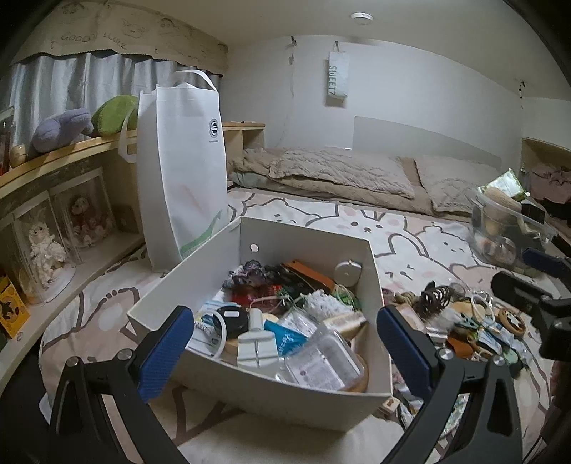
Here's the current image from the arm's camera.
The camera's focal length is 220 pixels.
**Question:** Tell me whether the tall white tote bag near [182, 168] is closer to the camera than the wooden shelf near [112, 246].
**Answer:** yes

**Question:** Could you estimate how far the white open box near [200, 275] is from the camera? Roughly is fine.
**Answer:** 32 centimeters

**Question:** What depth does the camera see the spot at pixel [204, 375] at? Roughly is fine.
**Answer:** 17 centimeters

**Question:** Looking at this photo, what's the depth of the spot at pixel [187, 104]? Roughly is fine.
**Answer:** 32 centimeters

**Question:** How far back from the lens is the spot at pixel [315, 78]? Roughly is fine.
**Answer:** 103 centimeters

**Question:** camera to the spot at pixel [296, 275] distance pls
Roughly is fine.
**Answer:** 39 centimeters

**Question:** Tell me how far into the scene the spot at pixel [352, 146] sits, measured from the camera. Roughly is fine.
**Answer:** 120 centimeters

